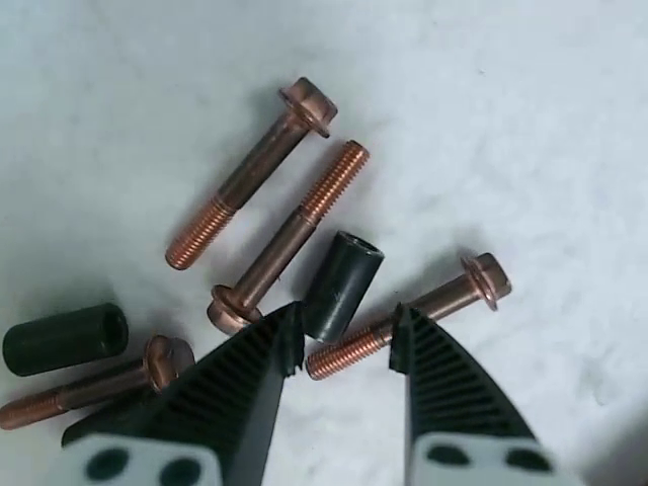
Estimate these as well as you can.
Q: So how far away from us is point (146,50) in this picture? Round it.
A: 0.14 m.
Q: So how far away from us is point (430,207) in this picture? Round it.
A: 0.15 m.
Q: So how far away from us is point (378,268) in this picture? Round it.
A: 0.15 m.
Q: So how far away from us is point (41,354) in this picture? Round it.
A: 0.14 m.
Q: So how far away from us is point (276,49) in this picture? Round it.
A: 0.14 m.
